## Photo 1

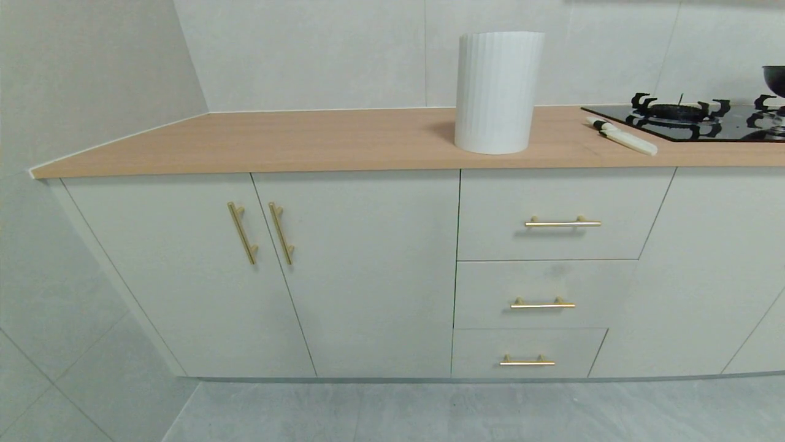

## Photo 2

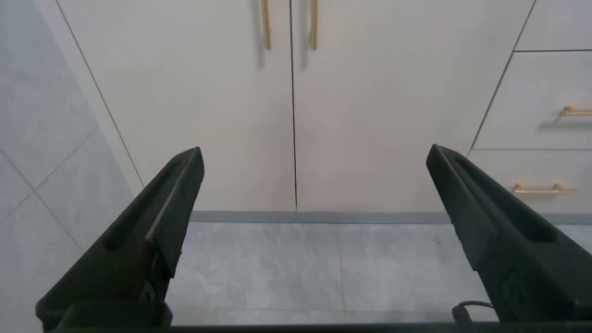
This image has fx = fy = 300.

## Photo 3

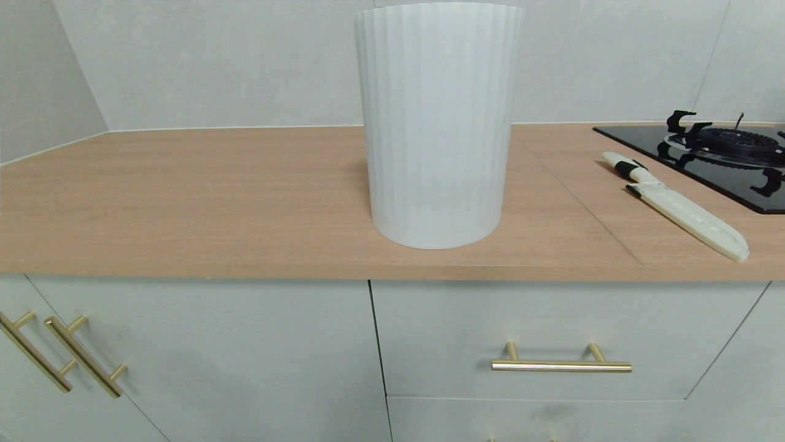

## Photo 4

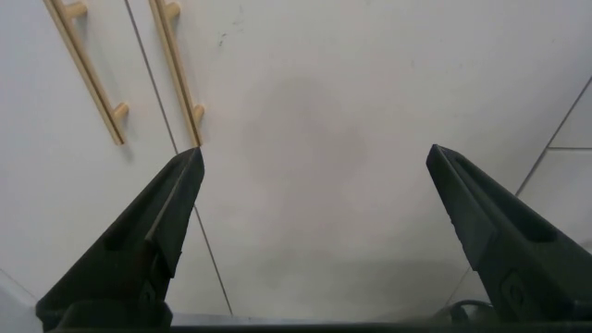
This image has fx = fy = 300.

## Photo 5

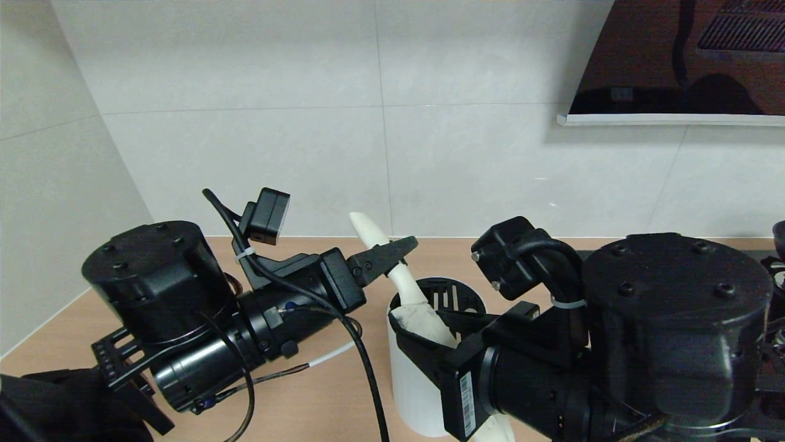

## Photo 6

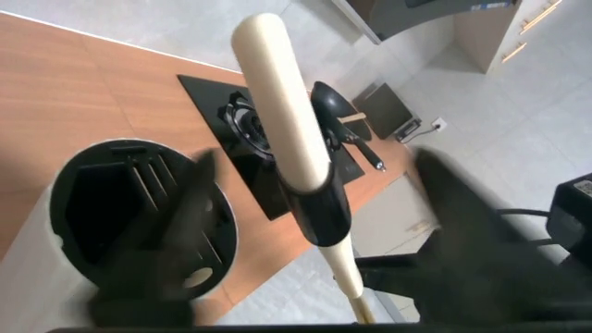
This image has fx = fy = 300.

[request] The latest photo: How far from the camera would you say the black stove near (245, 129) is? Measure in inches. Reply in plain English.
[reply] 27.9 inches.
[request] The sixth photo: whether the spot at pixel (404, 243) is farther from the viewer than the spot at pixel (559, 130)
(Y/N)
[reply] Y
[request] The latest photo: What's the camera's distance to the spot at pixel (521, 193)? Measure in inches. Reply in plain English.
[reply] It's 64.6 inches away.
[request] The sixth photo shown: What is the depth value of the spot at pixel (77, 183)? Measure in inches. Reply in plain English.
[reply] 7.4 inches.
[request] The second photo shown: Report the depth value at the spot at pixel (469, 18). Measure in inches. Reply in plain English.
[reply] It's 19.8 inches away.
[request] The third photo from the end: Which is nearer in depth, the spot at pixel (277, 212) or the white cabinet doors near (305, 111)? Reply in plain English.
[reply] The nearer one is the white cabinet doors near (305, 111).
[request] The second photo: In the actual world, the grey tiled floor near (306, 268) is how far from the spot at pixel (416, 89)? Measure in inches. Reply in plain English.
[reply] Estimated: 21.6 inches.
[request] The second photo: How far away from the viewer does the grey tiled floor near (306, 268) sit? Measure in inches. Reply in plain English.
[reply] Its depth is about 33.4 inches.
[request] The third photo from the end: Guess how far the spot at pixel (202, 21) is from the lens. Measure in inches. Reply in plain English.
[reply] Around 8.5 inches.
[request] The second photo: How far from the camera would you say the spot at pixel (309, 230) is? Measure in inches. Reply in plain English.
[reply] About 36.7 inches.
